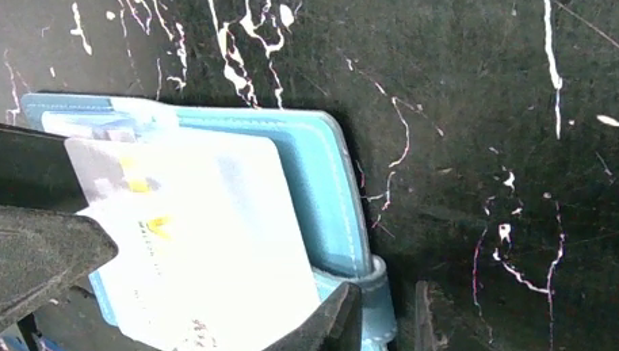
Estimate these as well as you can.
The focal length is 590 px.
viewer distance to the spot at (x=165, y=344)	26.8 cm.
range delta the spot at (x=291, y=88) minus the spot at (x=565, y=159)	4.4 cm.
distance from camera to the spot at (x=293, y=67)	15.3 cm.
the spot at (x=64, y=266) depth (from camera)	16.0 cm.
which farther the spot at (x=371, y=72) or the spot at (x=547, y=132)	The spot at (x=371, y=72).
